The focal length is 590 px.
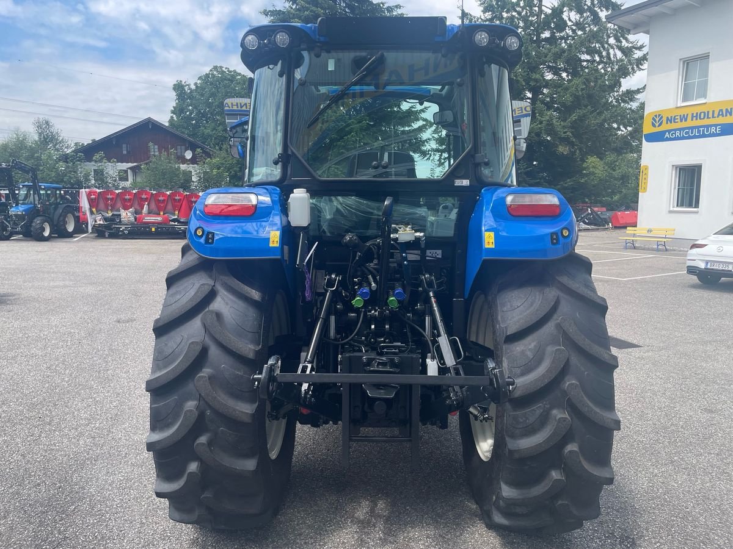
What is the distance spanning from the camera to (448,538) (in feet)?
9.27

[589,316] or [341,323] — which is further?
[341,323]

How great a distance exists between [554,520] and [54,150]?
2314 inches

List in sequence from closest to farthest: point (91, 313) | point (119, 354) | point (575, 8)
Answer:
point (119, 354) → point (91, 313) → point (575, 8)

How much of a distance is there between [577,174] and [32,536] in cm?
3371

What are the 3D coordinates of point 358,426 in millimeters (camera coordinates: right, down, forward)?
(-37, 737, 2838)

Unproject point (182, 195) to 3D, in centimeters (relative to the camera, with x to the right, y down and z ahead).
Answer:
(-820, -352, 2612)

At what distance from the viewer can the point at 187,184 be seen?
3988cm

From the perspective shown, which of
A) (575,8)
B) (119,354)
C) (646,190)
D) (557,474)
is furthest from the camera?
(575,8)

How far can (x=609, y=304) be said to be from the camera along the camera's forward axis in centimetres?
967

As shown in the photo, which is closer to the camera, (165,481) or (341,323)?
(165,481)

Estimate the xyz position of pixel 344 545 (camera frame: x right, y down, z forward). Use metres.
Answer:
(-0.11, 1.28, 2.77)

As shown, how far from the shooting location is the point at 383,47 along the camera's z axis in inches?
126

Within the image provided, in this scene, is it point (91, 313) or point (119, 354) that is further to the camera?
point (91, 313)

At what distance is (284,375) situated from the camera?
8.36 ft

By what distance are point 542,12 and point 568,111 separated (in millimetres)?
6315

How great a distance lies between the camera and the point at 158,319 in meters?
2.73

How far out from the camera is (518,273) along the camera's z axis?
2852 millimetres

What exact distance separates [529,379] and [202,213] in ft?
5.55

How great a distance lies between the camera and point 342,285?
3381mm

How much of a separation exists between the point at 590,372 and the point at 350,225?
1521mm

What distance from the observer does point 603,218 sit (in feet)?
113

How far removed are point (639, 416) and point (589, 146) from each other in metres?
29.5
